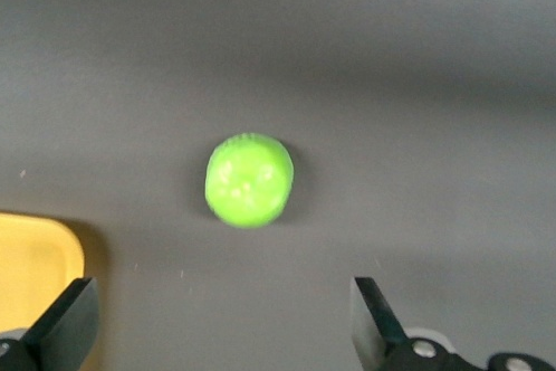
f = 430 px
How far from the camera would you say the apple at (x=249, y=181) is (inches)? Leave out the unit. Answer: 12
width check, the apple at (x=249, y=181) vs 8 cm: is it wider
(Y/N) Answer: N
